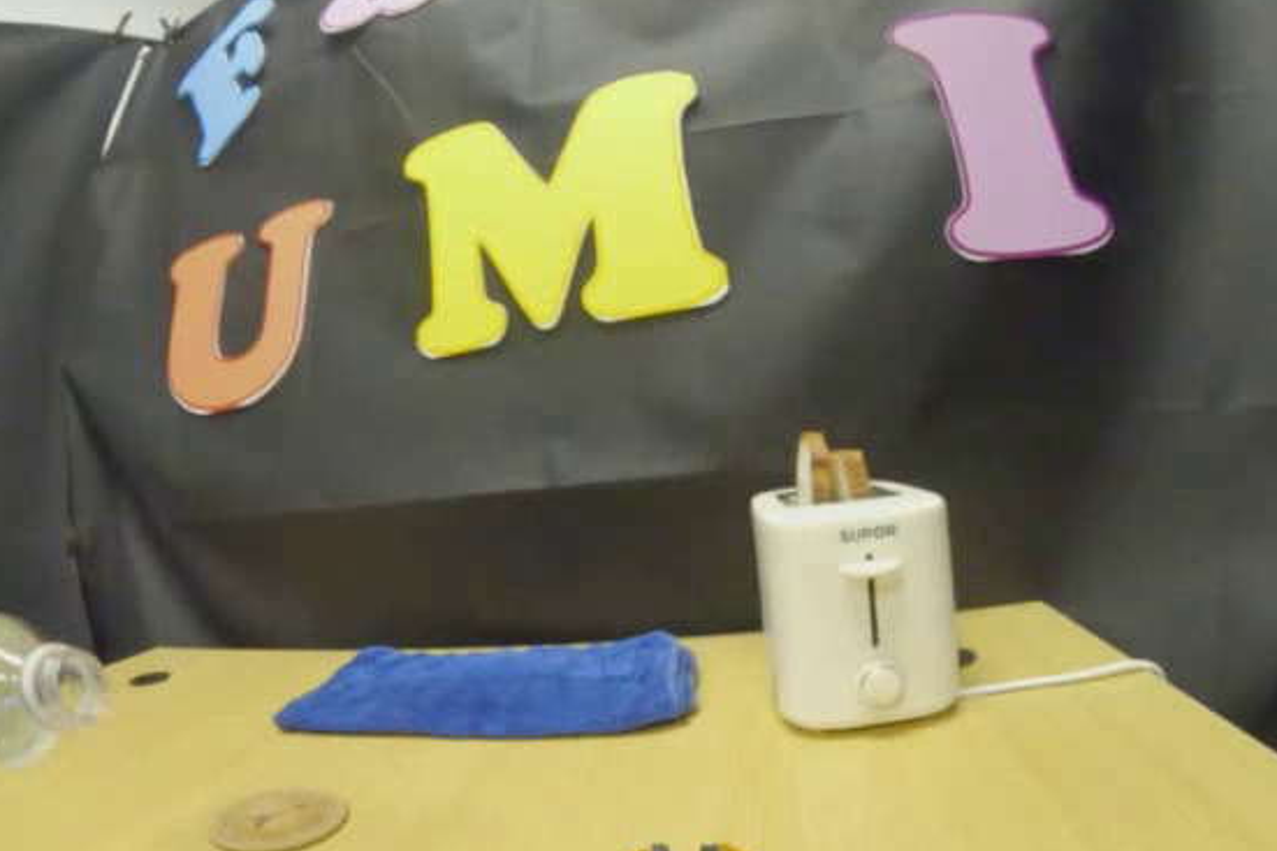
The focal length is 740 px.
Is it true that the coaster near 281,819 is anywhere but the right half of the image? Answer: yes
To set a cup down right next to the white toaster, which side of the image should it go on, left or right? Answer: right
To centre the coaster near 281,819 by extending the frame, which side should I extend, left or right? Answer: left
